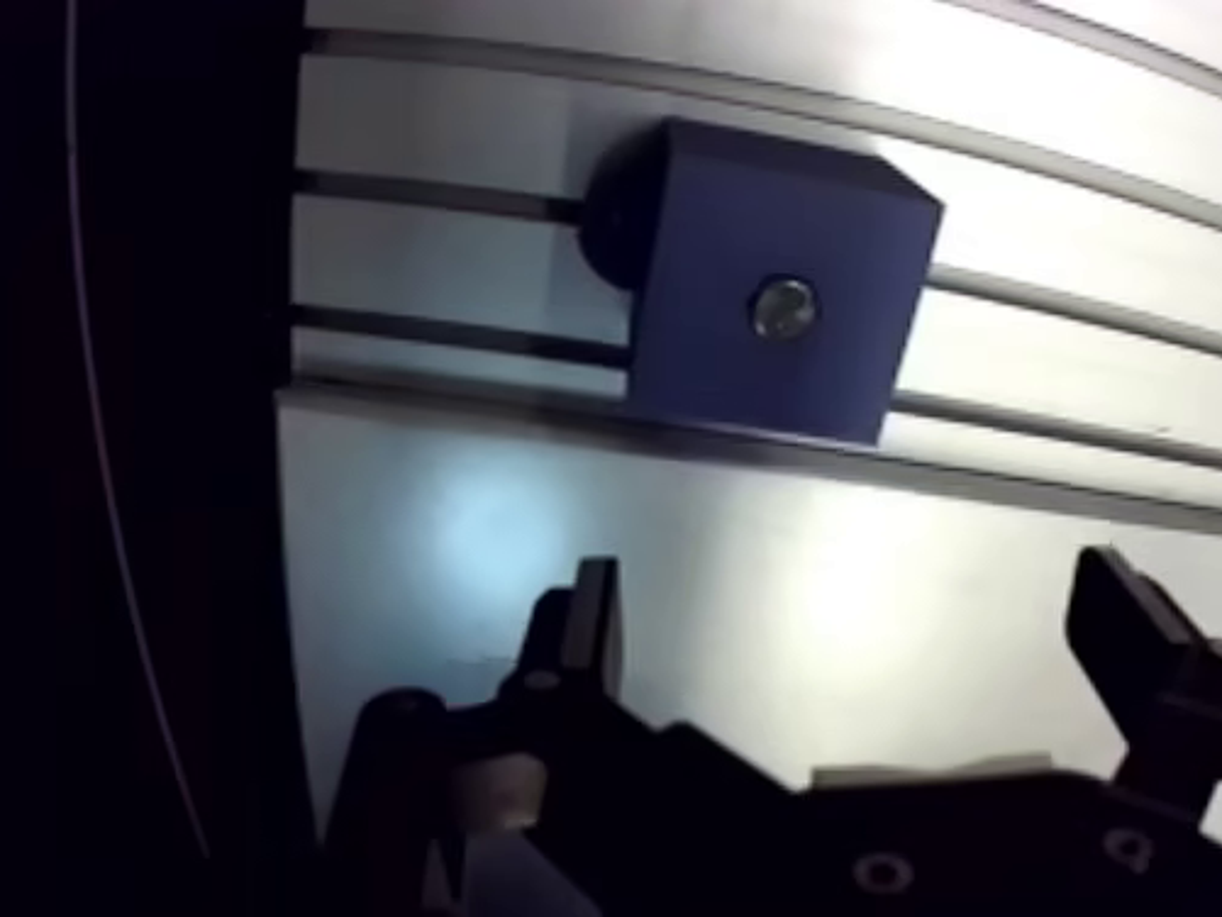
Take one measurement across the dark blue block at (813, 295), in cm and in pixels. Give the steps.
Actual size ≈ 7.5 cm
Endpoints: (642, 263), (911, 314)
Size in the image = √((911 − 642)² + (314 − 263)²) = 274 px
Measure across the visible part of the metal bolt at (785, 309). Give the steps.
Actual size ≈ 1.8 cm
Endpoints: (752, 309), (818, 309)
Size in the image = 818 − 752 = 66 px
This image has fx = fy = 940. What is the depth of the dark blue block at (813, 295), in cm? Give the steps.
Distance = focal length × actual size ÷ size in the image = 940 × 7.5 ÷ 274 = 25.7 cm
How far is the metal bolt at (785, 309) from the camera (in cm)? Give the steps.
Distance = focal length × actual size ÷ size in the image = 940 × 1.8 ÷ 66 = 25.6 cm
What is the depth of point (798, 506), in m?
0.352
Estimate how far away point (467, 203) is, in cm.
30.6
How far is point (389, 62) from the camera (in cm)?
27.5
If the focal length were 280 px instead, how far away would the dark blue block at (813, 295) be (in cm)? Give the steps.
Distance = focal length × actual size ÷ size in the image = 280 × 7.5 ÷ 274 = 7.7 cm
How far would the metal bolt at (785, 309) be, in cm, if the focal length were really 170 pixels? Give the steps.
Distance = focal length × actual size ÷ size in the image = 170 × 1.8 ÷ 66 = 4.6 cm
